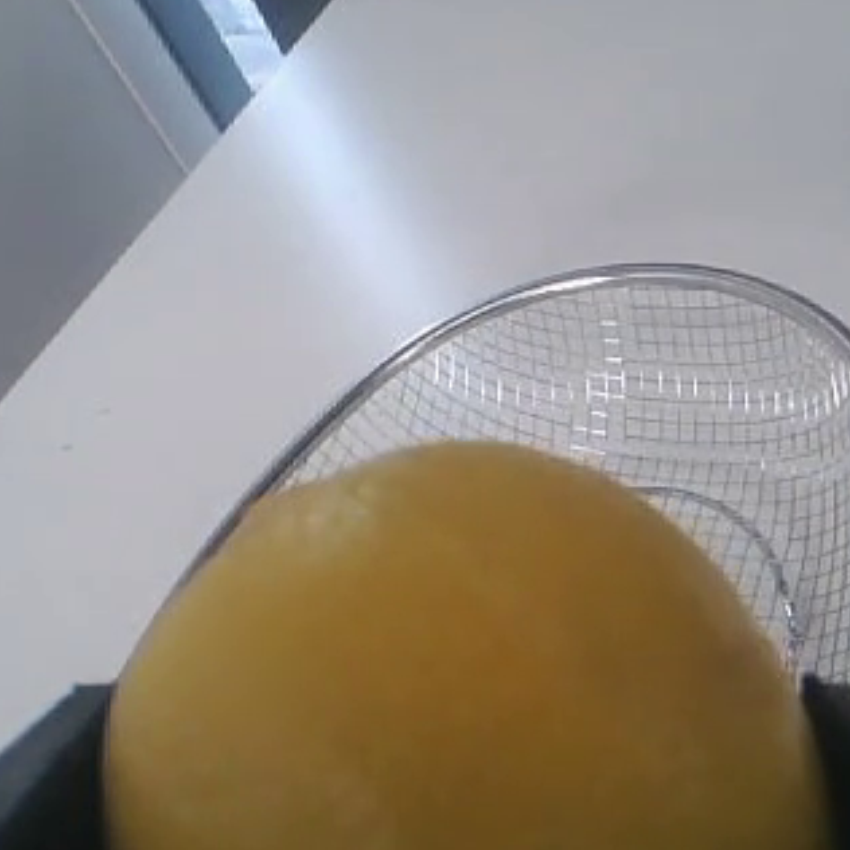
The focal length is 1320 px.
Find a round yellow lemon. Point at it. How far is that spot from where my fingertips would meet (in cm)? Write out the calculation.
Where the fingertips would meet: pixel (468, 777), depth ≈ 12.0 cm
Round yellow lemon: pixel (469, 832), depth ≈ 8.7 cm
Ahead = object depth − fingertip depth = 8.7 − 12.0 = -3.3 cm
Right of the fingertips ≈ 0.0 cm
Down from the fingertips ≈ -0.5 cm
Total distance = √(ahead² + right² + down²) = √((-3.3)² + 0.0² + (-0.5)²) = 3.3 cm
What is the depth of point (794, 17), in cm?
60.6
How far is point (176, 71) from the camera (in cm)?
119.6
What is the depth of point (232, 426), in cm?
57.8
